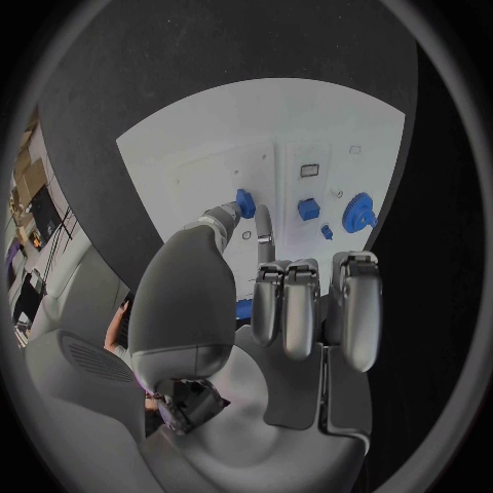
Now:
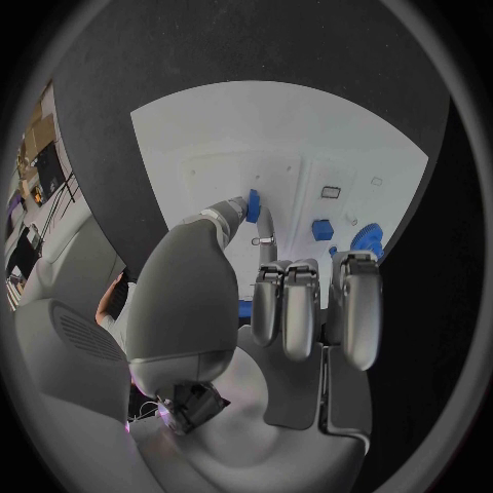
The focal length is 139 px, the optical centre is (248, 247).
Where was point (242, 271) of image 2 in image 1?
[240, 269]
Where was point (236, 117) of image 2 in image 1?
[209, 122]
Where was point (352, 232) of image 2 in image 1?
[340, 206]
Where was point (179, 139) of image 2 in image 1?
[161, 154]
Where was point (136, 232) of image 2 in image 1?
[134, 252]
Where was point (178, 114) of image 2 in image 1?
[158, 132]
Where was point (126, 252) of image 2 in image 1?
[128, 274]
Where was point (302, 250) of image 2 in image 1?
[293, 233]
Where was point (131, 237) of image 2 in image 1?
[131, 258]
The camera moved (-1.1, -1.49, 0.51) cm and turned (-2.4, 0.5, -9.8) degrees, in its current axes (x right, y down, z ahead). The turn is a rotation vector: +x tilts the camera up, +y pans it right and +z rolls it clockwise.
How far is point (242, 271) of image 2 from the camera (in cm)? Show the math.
In image 1: (240, 269)
Lens distortion: small
With the camera's turn undone = (240, 269) rotated by (2.4, -0.5, 9.8) degrees = (236, 261)
Parallax in y = 261 - 271 = -10 px
Pixels from centre = 261 - 247 = 14 px
Depth = (focal length * move down - pixels from centre * move ahead) / parallax = (139 * (-1.49) - 14 * 0.51) / (-10) = (-207.11 - 7.14) / (-10) = -214.25 / (-10) = 21.4 cm
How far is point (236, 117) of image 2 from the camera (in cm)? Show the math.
In image 1: (209, 122)
Lens distortion: too large to triangulate
Depth ≈ 10.0 cm
